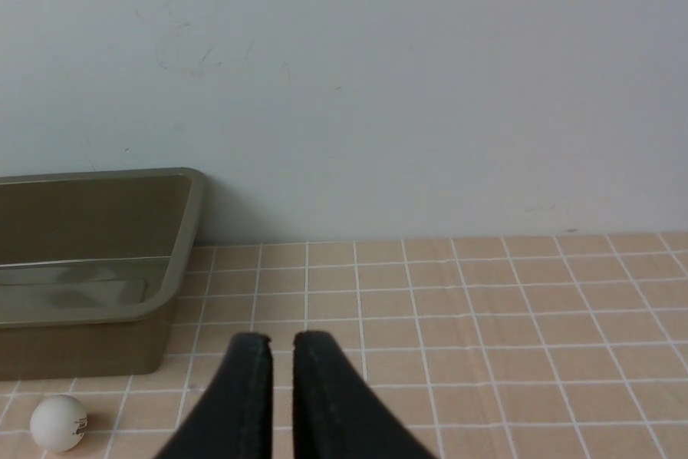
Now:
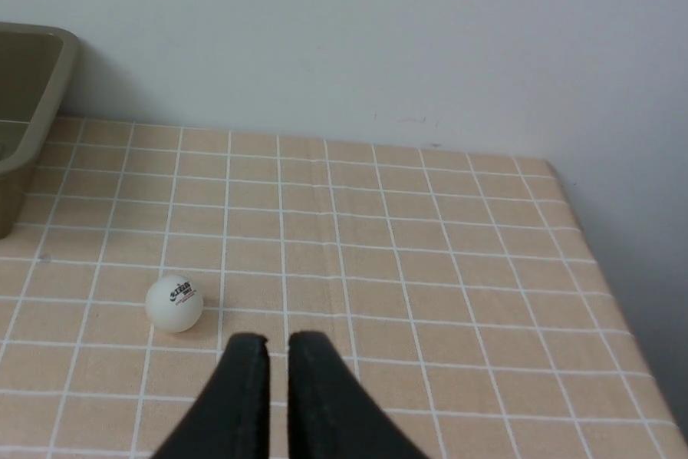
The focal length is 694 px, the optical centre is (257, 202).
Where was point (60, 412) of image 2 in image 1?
out of view
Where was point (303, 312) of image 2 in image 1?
[456, 424]
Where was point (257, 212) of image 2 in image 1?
[392, 321]
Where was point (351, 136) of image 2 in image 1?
[478, 231]
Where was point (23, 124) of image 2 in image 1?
[164, 259]
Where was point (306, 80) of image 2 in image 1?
[423, 183]
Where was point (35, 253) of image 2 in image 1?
[185, 383]
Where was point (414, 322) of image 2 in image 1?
[578, 426]
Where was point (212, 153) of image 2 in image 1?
[339, 265]
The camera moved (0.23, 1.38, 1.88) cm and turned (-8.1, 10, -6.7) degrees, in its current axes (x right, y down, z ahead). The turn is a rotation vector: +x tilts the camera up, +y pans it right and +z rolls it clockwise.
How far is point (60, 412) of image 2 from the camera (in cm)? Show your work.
In image 1: out of view, so can't triangulate
Depth by eye ≈ 43.4 cm
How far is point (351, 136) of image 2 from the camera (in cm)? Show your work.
In image 1: (478, 231)
Lens distortion: small
Corrected for the turn = (478, 231) rotated by (8.1, -10, 6.7) degrees = (352, 151)
Shift in y = 151 - 136 = 15 px
Pixels from centre = 151 - 202 = -51 px
Depth = (focal length * move down - pixels from centre * move ahead) / shift = (694 * 1.38 - (-51) * 1.88) / 15 = (957.72 - (-95.88)) / 15 = 1053.6 / 15 = 70.2 cm
